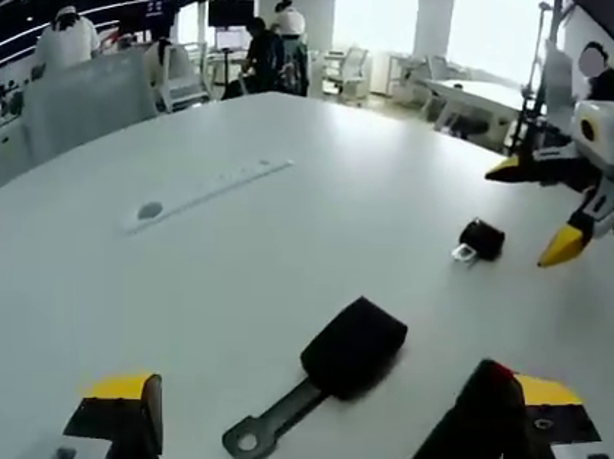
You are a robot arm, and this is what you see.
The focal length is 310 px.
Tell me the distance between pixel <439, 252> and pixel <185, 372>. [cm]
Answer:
approx. 29.1 cm
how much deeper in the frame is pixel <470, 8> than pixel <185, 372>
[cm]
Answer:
approx. 253.8 cm
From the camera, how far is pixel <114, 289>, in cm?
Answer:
approx. 28.2 cm
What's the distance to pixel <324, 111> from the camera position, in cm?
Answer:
approx. 83.9 cm
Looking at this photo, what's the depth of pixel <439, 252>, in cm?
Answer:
approx. 33.4 cm
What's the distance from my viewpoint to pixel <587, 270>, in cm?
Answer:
approx. 29.6 cm
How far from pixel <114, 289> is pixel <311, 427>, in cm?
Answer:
approx. 24.4 cm
